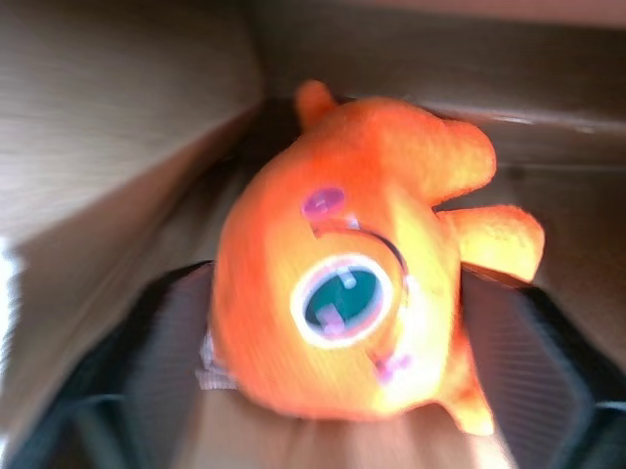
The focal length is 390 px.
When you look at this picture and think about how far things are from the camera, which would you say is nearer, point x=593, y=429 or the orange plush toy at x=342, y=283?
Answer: point x=593, y=429
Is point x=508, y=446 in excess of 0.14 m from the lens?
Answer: No
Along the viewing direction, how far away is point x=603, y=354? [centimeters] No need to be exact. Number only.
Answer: 7
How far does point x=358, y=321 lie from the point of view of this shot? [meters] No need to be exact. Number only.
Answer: 0.09
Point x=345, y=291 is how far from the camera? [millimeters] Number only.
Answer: 94
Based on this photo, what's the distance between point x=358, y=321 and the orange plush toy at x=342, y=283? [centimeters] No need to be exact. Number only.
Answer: 1
